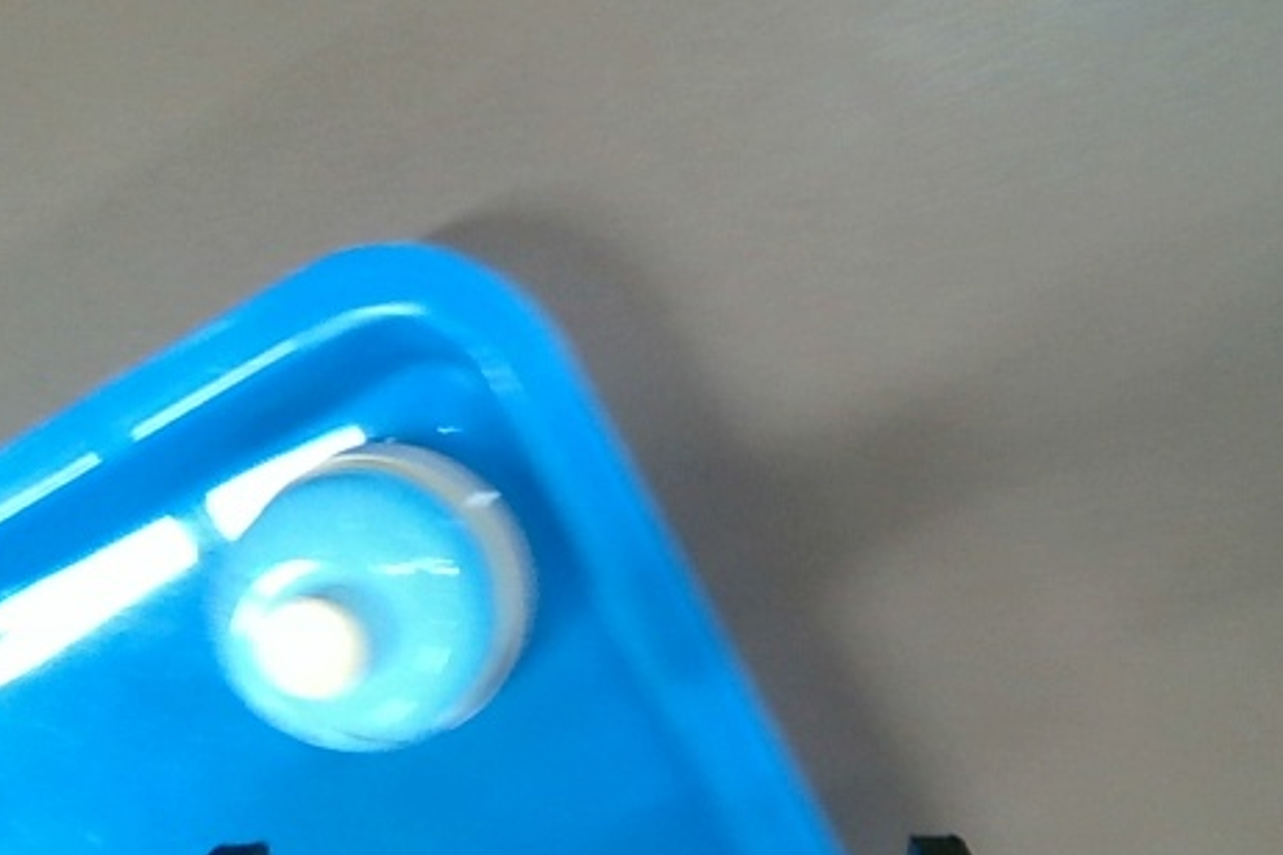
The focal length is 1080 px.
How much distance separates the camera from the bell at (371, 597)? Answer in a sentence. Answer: Along the camera's viewing axis, the bell at (371, 597) is 0.203 metres out.
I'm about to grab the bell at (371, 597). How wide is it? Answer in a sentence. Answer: A gripper closing on the bell at (371, 597) needs an opening of about 0.064 metres.
